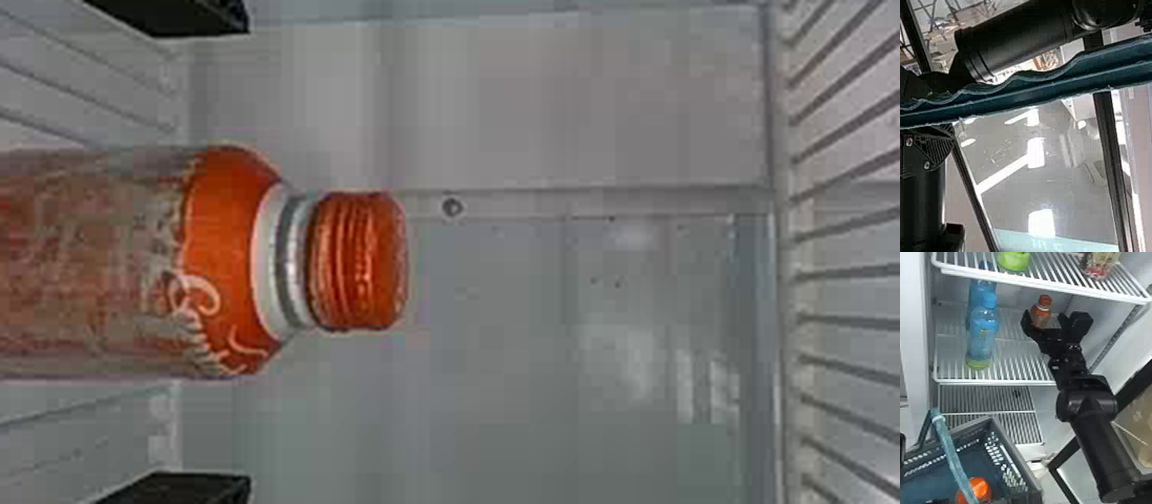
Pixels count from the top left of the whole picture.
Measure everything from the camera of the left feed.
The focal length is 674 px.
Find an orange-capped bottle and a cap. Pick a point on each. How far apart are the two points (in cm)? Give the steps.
Orange-capped bottle: pixel (81, 263), depth ≈ 15.6 cm
Cap: pixel (363, 261), depth ≈ 16.5 cm
Gap across the image ≈ 6.4 cm
Depth gap = 16.5 - 15.6 = 0.9 cm
Distance = √(gap across the image² + depth gap²) = √(6.4² + 0.9²) = 6.5 cm
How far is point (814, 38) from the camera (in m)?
0.294
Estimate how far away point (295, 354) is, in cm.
33.0
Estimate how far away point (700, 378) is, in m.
0.315
